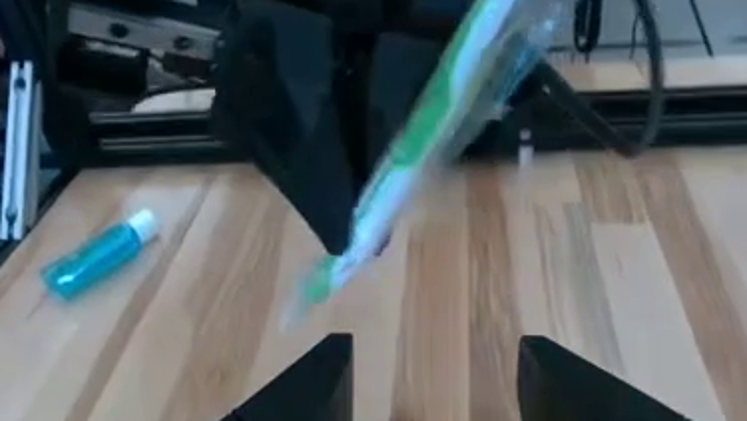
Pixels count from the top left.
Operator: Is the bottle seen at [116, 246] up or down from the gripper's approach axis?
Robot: down
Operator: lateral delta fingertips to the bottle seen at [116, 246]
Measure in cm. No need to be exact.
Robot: 21 cm to the left
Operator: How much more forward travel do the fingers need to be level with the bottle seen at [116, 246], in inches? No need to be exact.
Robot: approximately 14 in
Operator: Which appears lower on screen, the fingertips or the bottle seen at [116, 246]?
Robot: the fingertips
